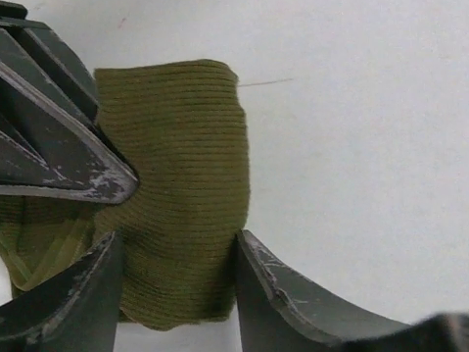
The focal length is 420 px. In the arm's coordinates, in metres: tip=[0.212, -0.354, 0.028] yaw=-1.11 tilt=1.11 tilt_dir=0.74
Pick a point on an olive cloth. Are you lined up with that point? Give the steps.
Olive cloth: pixel (171, 116)
Going straight down, the gripper lands at: (180, 241)
Gap right in the image ≈ 0.007 m, after correcting for the viewing angle (in raw pixels, the point is left of the landing spot)
Gap up in the image ≈ 0.040 m
Image right, in the arm's axes = (cos(yaw), sin(yaw)) = (cos(-1.11), sin(-1.11)) = (0.445, -0.896)
Image up, in the arm's axes = (-sin(yaw), cos(yaw)) = (0.896, 0.445)
Move = gap right × image right + gap up × image up = 0.007 × (0.445, -0.896) + 0.040 × (0.896, 0.445) = (0.039, 0.012) m
Target = tip + move = (0.212, -0.354) + (0.039, 0.012) = (0.251, -0.342) m
Distance to move = √(0.039² + 0.012²) = 0.041 m
Lined up (within 0.02 m)? 0.041 ≥ 0.02, so no
